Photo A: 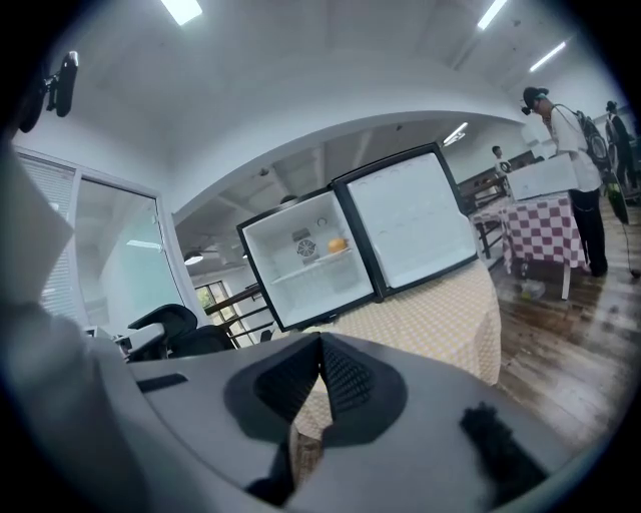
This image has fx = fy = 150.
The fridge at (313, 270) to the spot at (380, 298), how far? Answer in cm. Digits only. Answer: 35.6
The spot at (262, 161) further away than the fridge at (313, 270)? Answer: Yes
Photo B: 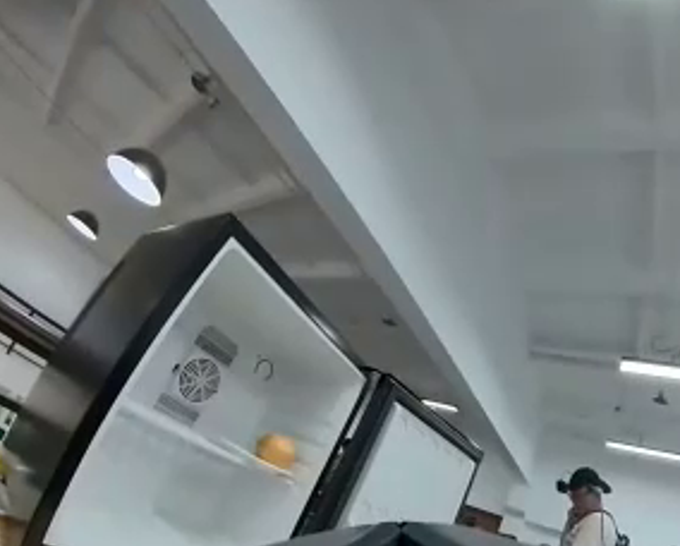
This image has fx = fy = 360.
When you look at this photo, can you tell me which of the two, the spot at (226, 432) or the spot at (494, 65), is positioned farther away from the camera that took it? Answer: spot at (494, 65)
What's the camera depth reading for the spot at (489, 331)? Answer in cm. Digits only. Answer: 305.0
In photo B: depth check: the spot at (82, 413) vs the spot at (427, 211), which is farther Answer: spot at (427, 211)
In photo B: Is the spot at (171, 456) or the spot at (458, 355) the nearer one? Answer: spot at (171, 456)
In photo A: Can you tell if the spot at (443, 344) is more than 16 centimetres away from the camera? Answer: Yes
